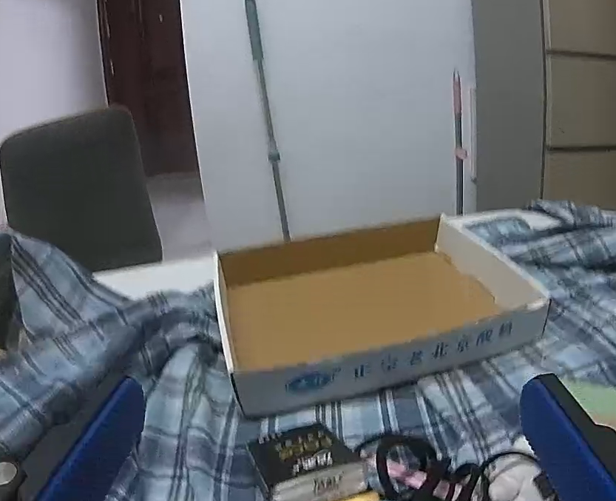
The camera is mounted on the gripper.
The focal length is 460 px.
[request] If I drew a straight line from the spot at (69,105) to the spot at (572,337), how long would it be? (Unit: mm)
[reply] ~3546 mm
[request] quick q: the spot at (430,474) farther from cam than the spot at (293,374)? True or false?
[reply] False
[request] Say whether the spot at (487,352) is located less than 130 mm from the camera that shot this. True or false?
[reply] False
[request] Distance, the spot at (469,9) to the spot at (487,352)? (Unit: mm)
[reply] ~1397 mm
[request] What is the true 3D distance from the spot at (293,374) to the spot at (241,491)? (Unit: mm)
[reply] ~79 mm
